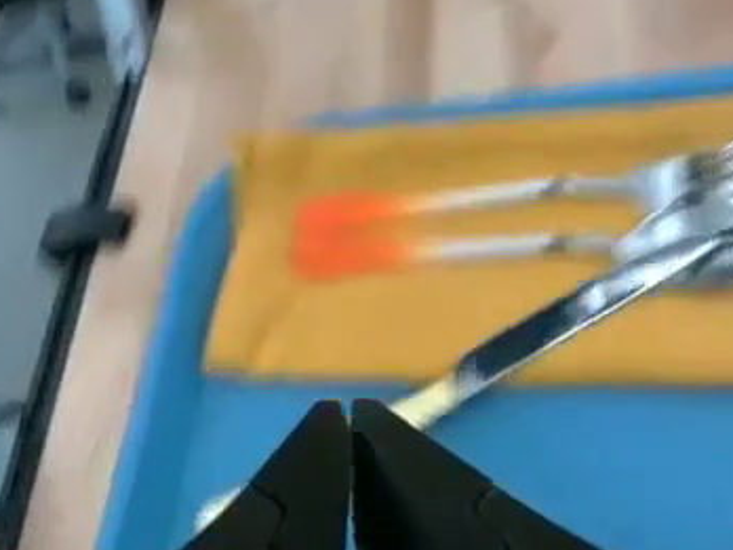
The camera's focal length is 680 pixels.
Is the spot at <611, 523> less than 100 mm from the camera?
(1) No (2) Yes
1
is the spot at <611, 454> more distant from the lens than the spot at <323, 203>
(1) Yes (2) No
2
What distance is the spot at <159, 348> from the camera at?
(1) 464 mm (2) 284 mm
2
